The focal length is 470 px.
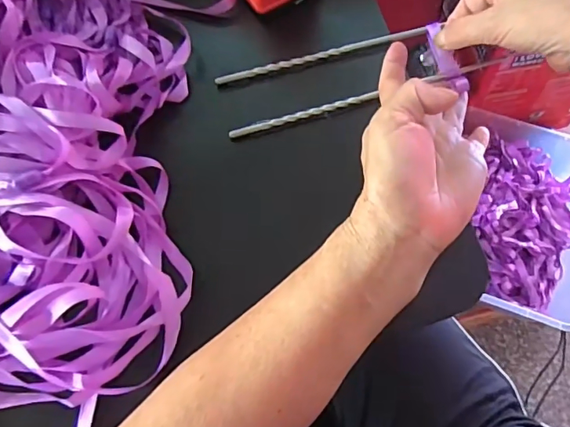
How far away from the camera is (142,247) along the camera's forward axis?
1.080 ft

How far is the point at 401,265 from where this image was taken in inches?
9.91

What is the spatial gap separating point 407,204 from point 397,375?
0.237 m

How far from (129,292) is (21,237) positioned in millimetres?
74

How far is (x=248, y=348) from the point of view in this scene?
0.827ft

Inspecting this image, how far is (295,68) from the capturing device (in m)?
0.368

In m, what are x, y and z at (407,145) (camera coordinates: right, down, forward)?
(0.069, -0.038, 0.248)

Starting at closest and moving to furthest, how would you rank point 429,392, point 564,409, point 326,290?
point 326,290, point 429,392, point 564,409

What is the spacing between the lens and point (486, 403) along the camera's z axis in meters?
0.424

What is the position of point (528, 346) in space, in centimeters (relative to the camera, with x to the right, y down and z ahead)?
(53.0, 28.7, 95.4)

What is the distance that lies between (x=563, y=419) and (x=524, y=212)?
531 millimetres

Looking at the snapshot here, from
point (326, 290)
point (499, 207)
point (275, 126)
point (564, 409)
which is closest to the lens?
point (326, 290)

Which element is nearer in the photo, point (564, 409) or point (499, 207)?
point (499, 207)

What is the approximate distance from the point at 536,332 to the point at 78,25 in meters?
0.983

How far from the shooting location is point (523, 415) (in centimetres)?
45.5

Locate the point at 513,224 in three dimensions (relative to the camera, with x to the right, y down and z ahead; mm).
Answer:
(352, 17, 669)

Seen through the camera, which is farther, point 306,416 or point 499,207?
point 499,207

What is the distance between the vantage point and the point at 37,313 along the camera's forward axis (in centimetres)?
29.6

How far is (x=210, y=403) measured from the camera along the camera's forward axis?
243 mm

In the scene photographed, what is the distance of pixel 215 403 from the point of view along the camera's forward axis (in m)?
0.243

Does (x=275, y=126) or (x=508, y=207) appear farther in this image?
(x=508, y=207)

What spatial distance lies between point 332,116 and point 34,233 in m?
0.212

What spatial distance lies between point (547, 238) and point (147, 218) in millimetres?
608
